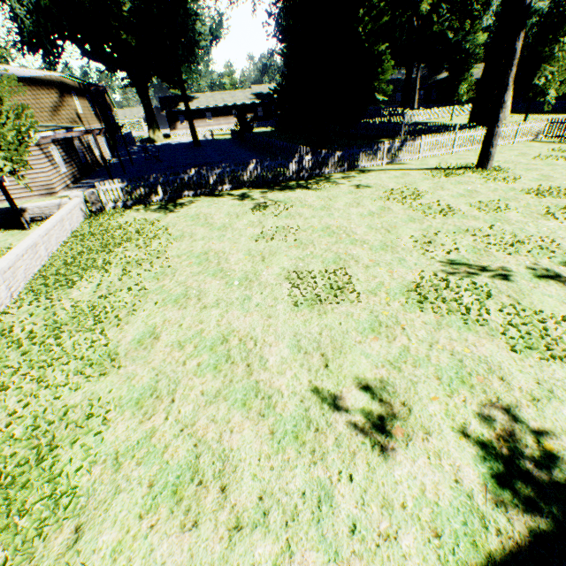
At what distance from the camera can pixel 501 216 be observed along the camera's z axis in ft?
29.5

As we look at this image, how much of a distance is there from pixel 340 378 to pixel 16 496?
13.7 ft

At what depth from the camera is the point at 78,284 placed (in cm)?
754

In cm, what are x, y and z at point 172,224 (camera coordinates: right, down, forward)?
(-430, -230, 1105)

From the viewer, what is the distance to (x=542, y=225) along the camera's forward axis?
8.14 metres

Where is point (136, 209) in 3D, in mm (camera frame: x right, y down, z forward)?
(-6909, -3486, 13359)

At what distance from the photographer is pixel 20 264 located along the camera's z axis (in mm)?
7688

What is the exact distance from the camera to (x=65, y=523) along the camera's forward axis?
3018 millimetres

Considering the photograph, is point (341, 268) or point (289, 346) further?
point (341, 268)

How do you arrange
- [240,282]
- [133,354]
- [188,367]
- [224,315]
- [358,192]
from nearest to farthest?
[188,367] < [133,354] < [224,315] < [240,282] < [358,192]

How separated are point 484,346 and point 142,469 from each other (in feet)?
17.2

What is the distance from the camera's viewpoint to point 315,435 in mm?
3590

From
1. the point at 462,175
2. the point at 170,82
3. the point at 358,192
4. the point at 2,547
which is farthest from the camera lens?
the point at 170,82

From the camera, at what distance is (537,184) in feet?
37.4

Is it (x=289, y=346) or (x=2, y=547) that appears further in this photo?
(x=289, y=346)

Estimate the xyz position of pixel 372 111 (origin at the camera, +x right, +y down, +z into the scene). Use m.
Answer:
(17.26, -32.90, 54.41)

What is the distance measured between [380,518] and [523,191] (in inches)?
506

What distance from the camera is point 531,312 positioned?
16.9ft

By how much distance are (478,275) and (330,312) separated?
3560mm

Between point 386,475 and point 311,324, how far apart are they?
2.69 metres

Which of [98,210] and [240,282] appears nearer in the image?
[240,282]

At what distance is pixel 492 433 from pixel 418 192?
1059cm

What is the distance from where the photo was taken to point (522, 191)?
10.8 m
